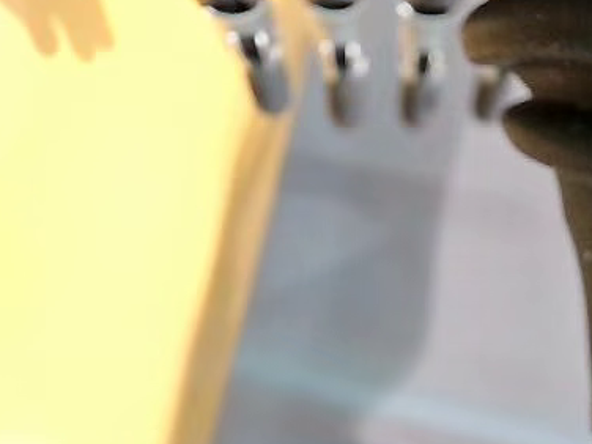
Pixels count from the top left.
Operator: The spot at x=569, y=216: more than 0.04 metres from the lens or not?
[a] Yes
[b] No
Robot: a
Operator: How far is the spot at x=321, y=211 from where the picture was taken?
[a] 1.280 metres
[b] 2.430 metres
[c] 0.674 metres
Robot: c
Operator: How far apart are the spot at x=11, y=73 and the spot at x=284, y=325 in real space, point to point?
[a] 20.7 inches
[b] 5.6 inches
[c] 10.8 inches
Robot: a
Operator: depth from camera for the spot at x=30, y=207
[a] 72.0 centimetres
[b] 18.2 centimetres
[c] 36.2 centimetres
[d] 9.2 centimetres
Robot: b
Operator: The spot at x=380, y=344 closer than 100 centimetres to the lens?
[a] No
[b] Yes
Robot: b
